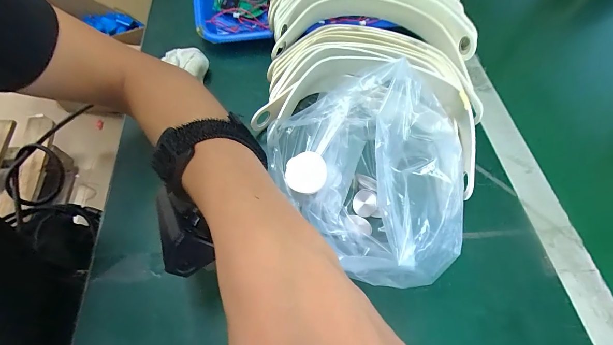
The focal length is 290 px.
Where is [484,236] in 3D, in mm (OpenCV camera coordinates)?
(165, 59, 268)

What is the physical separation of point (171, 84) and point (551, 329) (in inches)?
13.82

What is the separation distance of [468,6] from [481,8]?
5.1cm

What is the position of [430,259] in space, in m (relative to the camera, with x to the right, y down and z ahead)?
(0.093, 0.065, 0.218)

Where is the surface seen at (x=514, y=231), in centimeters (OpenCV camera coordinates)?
(19.3, 5.5, 26.9)

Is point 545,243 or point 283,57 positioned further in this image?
point 283,57

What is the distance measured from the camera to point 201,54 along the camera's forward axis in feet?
1.105

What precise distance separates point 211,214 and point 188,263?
74 millimetres

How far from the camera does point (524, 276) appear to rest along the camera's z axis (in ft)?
0.817

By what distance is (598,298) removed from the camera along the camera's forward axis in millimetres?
245

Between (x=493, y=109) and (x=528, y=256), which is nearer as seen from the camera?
(x=528, y=256)

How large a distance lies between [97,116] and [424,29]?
1.288m

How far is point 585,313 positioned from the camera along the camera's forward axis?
239 mm

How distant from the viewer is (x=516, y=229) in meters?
0.270

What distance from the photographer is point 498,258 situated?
256mm

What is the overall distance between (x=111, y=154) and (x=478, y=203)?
1.296 meters

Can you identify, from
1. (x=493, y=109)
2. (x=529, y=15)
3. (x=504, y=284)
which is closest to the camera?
(x=504, y=284)

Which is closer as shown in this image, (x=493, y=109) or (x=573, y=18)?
(x=493, y=109)

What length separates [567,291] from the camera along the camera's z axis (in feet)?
0.807

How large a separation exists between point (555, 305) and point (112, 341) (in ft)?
1.160

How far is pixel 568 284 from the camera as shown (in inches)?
9.82

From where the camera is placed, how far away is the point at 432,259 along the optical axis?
21.7 centimetres

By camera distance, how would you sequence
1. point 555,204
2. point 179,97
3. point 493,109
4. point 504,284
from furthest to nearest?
point 493,109 → point 555,204 → point 504,284 → point 179,97
